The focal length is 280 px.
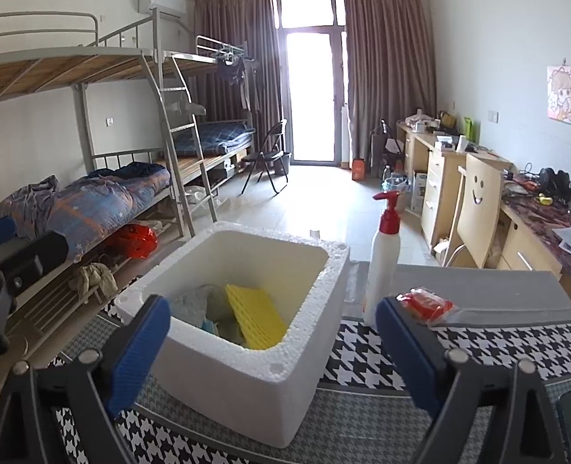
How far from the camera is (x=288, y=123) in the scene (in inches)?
145.43

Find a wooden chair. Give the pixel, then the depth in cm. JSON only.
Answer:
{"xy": [481, 208], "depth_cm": 95.9}

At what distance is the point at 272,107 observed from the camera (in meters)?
3.498

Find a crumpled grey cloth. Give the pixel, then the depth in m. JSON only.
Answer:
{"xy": [195, 305], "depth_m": 0.266}

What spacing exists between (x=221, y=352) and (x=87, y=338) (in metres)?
0.348

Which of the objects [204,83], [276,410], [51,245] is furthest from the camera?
[204,83]

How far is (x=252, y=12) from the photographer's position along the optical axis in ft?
9.583

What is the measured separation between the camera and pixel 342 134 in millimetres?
3660

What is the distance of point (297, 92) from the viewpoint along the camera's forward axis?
352.5cm

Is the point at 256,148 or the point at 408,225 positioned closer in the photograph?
the point at 408,225

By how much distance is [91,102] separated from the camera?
6.412 ft

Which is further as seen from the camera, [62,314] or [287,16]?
[287,16]

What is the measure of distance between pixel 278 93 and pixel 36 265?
3.804 meters

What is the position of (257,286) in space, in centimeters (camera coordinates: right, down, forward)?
(-3.5, 6.8, 34.0)

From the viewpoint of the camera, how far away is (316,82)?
11.205ft

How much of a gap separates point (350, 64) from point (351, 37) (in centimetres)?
37.7

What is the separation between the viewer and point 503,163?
4.637 ft

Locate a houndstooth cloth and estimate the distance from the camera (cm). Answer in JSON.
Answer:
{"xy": [363, 366], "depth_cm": 32.6}

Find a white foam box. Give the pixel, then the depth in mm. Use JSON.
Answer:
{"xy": [245, 398], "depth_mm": 180}

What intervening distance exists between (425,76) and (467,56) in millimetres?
1125

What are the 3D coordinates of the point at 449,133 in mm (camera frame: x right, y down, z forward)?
(1691, -985, 2358)

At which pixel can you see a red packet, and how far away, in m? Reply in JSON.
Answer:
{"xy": [426, 305], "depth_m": 0.384}
